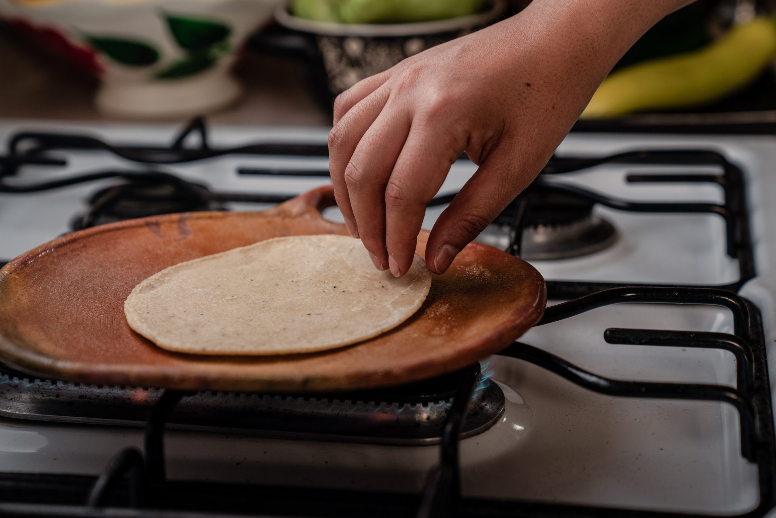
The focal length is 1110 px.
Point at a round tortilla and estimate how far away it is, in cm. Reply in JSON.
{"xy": [275, 300], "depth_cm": 52.5}
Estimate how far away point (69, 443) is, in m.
0.50
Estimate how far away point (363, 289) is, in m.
0.53
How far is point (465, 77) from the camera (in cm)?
48.2
